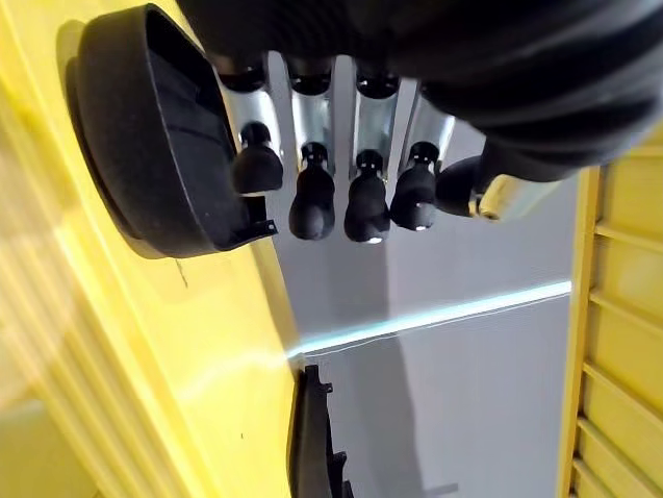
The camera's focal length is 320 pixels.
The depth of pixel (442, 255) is 908 millimetres.
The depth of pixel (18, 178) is 121 millimetres.
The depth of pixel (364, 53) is 62 millimetres.
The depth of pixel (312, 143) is 133 millimetres.
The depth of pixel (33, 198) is 123 millimetres.
